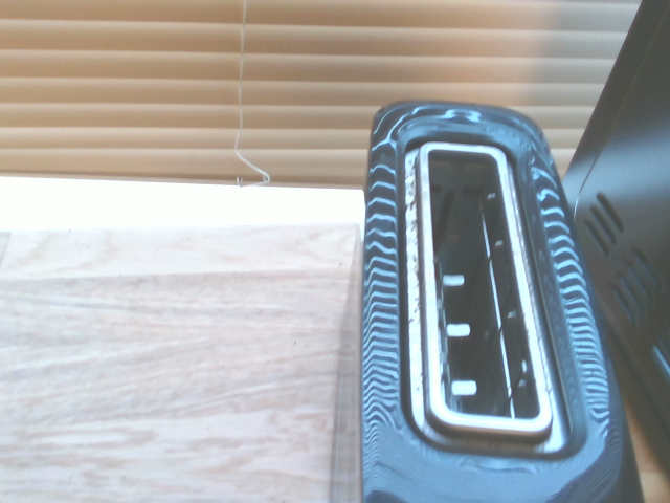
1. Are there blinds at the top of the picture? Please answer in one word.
Yes
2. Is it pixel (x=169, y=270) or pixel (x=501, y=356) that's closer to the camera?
Pixel (x=501, y=356).
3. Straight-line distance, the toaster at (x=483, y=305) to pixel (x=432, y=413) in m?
About 0.080 metres.
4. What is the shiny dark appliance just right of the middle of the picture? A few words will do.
A toaster
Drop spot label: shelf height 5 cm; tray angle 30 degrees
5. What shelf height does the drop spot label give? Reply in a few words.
5 cm
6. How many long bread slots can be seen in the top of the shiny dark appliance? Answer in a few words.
Just one slot
